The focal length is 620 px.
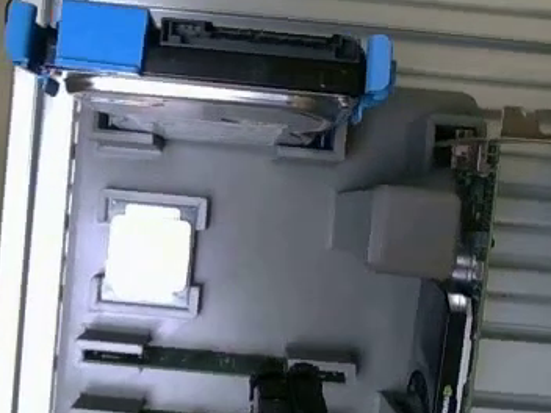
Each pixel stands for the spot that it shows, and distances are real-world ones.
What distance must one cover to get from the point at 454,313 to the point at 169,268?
0.141m

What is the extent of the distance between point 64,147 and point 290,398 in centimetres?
24.7

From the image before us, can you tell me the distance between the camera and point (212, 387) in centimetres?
33.4

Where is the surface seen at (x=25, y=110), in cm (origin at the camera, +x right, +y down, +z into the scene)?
(-13.9, -5.3, 33.4)

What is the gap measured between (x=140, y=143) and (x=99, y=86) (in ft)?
0.358

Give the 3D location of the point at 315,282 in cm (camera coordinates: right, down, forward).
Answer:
(2.1, 4.1, 33.6)

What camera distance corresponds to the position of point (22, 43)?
0.174 meters

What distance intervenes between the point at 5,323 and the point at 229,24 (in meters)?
0.208

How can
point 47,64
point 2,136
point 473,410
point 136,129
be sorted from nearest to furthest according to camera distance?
point 47,64 → point 136,129 → point 473,410 → point 2,136

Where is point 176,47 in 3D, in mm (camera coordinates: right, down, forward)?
(-30, -48, 187)

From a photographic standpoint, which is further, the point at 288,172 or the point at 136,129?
the point at 288,172

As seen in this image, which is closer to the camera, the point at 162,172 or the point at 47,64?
the point at 47,64

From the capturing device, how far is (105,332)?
0.326 meters

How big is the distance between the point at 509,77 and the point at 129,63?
0.799 ft

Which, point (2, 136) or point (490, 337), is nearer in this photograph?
point (490, 337)

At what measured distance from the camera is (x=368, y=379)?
13.28 inches

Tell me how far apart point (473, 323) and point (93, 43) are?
0.626ft

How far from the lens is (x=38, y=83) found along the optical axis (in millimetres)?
337

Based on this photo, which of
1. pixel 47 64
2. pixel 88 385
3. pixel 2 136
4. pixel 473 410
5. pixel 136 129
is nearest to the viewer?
pixel 47 64

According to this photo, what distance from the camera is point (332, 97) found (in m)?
0.191

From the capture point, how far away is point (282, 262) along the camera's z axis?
1.100ft

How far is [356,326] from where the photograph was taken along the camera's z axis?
1.108 feet

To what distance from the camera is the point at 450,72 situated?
349 millimetres
